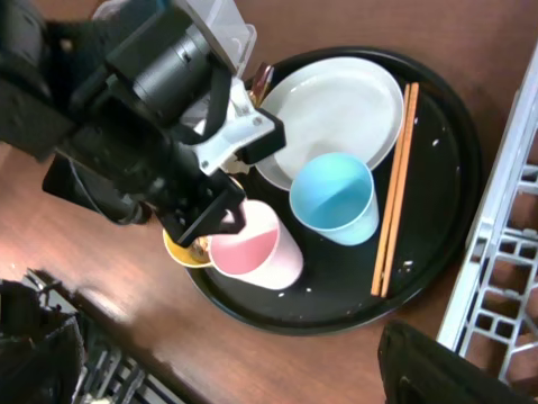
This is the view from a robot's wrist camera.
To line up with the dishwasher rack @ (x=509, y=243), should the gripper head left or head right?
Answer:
right
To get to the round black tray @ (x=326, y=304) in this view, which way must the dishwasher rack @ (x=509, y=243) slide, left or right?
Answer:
left
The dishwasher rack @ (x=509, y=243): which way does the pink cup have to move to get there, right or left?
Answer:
right
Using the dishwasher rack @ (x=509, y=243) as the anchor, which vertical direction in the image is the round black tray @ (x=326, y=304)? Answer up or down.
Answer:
down
